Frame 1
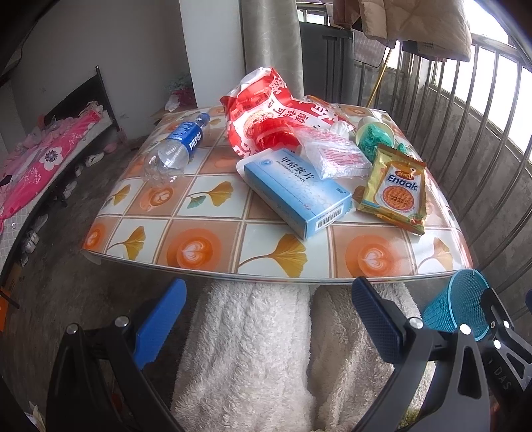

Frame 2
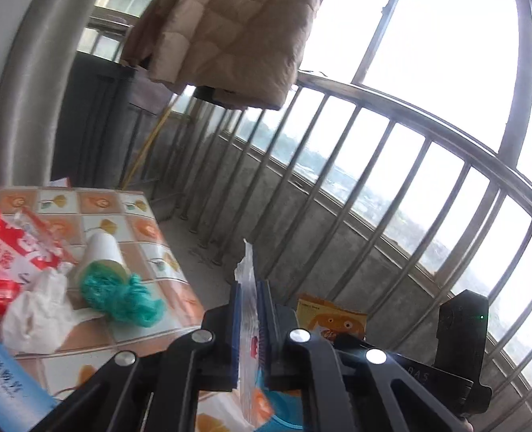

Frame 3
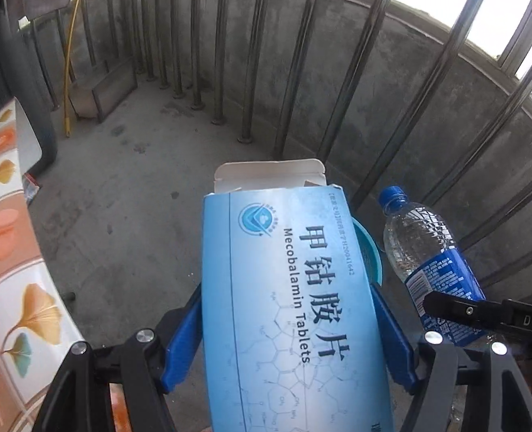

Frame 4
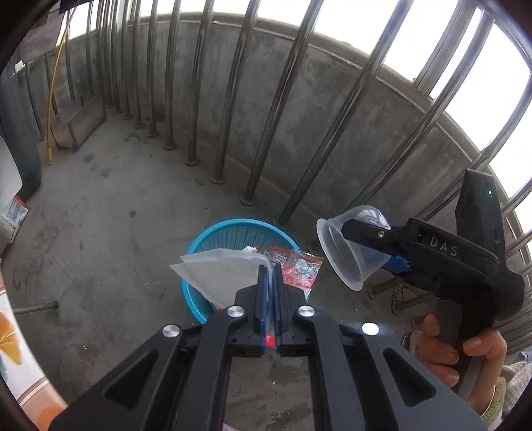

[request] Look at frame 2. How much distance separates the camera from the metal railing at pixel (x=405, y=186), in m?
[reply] The depth is 0.655 meters.
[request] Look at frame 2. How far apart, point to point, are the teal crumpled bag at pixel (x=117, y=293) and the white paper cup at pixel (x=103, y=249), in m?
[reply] Looks like 0.063 meters.
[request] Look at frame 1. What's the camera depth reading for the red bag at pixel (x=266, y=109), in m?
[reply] About 0.338 meters.
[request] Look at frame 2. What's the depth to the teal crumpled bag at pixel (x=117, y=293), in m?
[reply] Its depth is about 0.234 meters.
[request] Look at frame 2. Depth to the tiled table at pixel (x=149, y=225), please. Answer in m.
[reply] 0.463 meters from the camera.
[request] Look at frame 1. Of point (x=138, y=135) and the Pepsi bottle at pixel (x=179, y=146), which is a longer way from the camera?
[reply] That would be point (x=138, y=135).
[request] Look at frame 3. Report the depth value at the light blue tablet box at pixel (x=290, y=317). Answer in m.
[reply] The depth is 0.087 meters.
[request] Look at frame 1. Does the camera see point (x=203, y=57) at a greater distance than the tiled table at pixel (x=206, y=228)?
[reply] Yep.
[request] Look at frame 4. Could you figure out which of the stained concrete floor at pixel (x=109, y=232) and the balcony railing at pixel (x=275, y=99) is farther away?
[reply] The more distant is the stained concrete floor.
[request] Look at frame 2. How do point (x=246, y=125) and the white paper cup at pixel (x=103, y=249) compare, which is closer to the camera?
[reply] The white paper cup at pixel (x=103, y=249), by the look of it.
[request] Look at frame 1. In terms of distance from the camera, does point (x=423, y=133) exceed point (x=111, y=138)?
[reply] Nope.
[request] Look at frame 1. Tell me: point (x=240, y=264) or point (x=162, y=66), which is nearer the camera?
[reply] Should be point (x=240, y=264).
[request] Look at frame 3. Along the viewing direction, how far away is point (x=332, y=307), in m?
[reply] About 0.089 meters.
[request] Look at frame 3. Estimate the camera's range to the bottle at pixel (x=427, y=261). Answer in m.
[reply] It's roughly 0.162 meters from the lens.
